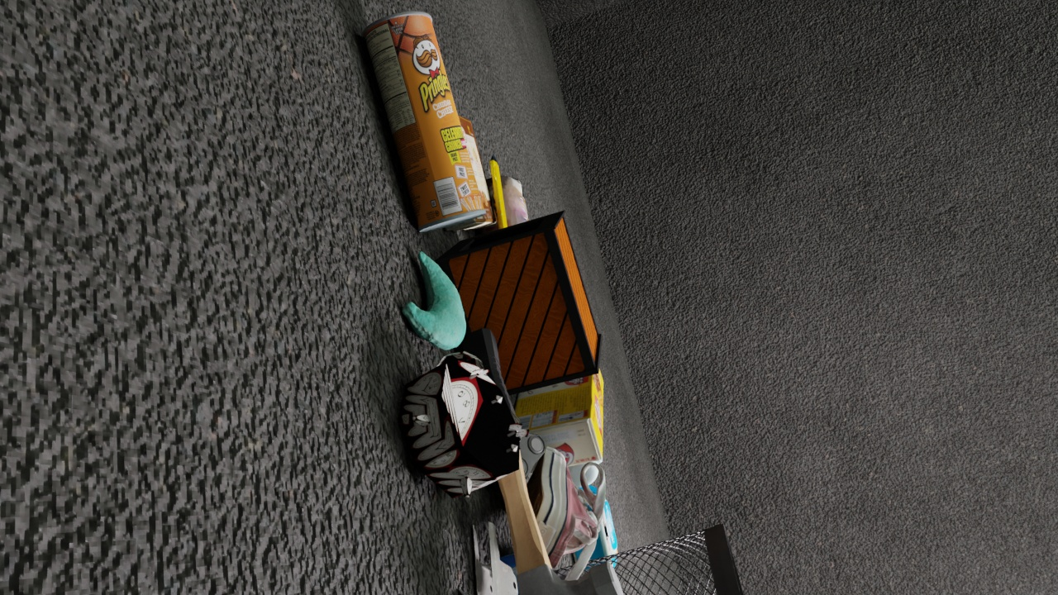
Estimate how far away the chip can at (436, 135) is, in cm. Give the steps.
Opposite edges: (396, 15), (456, 230)
Real span across the view ~ 23.7 cm
Span in the image = sqrt((456 - 396)**2 + (230 - 15)**2) = 223 px
Focal length ~ 760 px
Distance from the camera = focal length * real span / span in the image = 760 * 23.7 / 223 = 80.8 cm
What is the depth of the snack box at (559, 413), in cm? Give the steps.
Opposite edges: (573, 379), (572, 465)
Real span across the view ~ 11.8 cm
Span in the image = sqrt((573 - 572)**2 + (465 - 379)**2) = 86 px
Distance from the camera = focal length * real span / span in the image = 760 * 11.8 / 86 = 104.3 cm
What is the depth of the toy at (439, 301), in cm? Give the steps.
Opposite edges: (419, 252), (449, 350)
Real span across the view ~ 10.2 cm
Span in the image = sqrt((449 - 419)**2 + (350 - 252)**2) = 102 px
Distance from the camera = focal length * real span / span in the image = 760 * 10.2 / 102 = 76.0 cm
